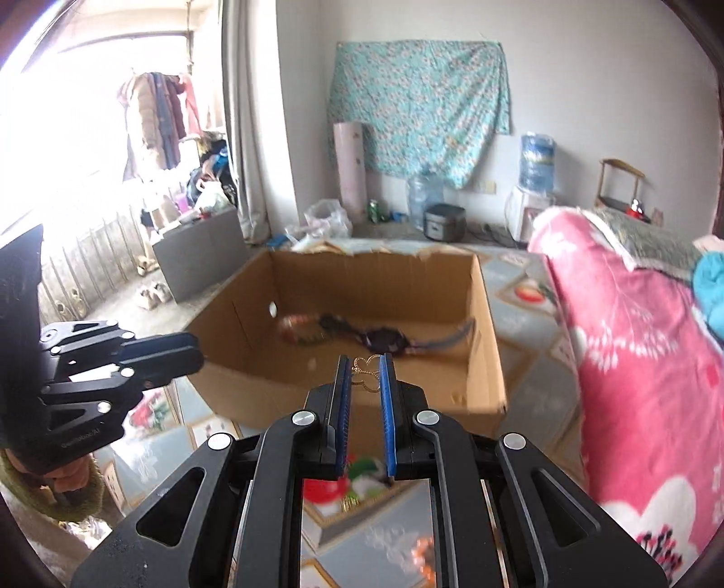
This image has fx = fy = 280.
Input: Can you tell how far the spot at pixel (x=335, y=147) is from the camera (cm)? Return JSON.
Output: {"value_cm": 179.8}
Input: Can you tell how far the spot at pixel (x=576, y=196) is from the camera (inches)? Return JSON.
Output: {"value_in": 59.7}
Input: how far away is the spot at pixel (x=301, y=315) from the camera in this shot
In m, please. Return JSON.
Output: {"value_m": 0.426}
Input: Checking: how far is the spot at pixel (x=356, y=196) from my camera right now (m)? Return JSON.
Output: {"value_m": 1.960}
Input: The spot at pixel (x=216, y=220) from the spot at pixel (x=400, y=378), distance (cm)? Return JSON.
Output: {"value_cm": 146.7}
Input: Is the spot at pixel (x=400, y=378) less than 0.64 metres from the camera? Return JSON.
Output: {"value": true}
